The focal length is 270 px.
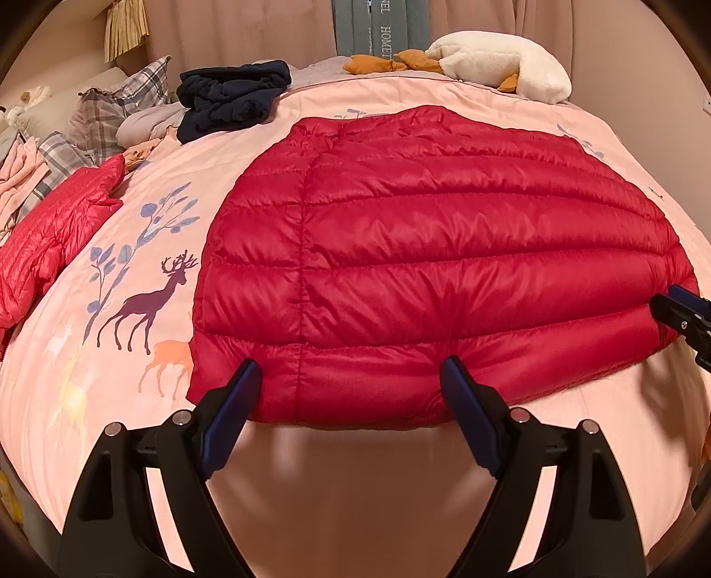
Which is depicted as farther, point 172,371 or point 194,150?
point 194,150

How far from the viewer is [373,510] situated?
95 mm

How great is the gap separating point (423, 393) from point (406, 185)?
0.10 m

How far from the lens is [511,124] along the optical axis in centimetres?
46.4

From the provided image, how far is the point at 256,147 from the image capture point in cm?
41.6

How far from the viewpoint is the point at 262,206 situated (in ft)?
0.44

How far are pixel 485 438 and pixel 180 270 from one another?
0.26 metres

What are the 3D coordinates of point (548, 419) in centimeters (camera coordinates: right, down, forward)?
(10.9, 7.2, 11.0)

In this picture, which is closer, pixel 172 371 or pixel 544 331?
pixel 544 331

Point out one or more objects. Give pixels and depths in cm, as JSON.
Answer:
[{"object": "pink bedspread", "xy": [133, 276], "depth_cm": 22.2}, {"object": "dark navy garment", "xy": [231, 98], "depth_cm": 48.1}]

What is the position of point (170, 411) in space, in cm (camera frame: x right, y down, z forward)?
(-11.3, 7.7, 13.0)

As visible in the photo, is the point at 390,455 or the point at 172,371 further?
the point at 172,371

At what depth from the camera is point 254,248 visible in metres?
0.12

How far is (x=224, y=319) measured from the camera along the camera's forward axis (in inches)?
4.57

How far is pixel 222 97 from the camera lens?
0.48 meters

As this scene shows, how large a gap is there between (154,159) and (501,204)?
74.9cm

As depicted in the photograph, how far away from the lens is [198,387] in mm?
114

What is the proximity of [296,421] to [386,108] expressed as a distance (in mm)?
641
